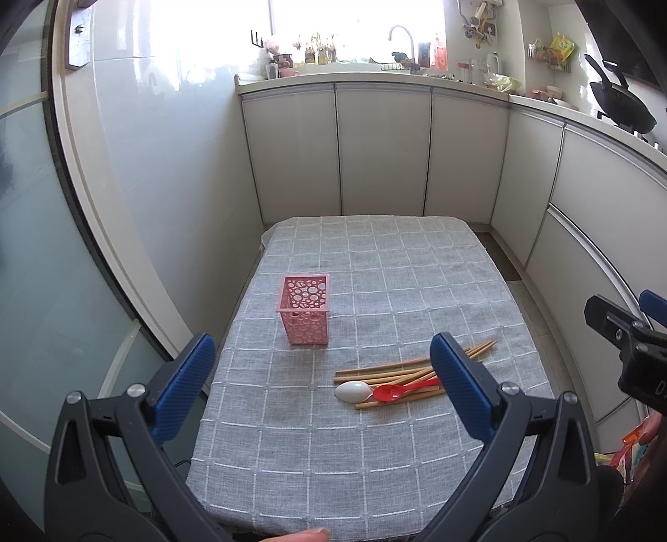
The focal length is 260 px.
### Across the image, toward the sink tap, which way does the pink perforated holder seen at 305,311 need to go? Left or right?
Right

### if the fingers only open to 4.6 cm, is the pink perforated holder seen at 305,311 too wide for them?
Yes

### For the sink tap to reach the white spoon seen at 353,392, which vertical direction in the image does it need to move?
Down

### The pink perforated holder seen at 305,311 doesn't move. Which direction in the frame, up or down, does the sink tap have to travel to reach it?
Down

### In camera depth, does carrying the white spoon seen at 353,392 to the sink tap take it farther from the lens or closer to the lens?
Farther

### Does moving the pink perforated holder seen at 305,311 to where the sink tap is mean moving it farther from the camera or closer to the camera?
Farther

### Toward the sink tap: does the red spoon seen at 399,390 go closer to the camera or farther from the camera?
Farther

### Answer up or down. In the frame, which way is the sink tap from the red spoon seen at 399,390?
Up

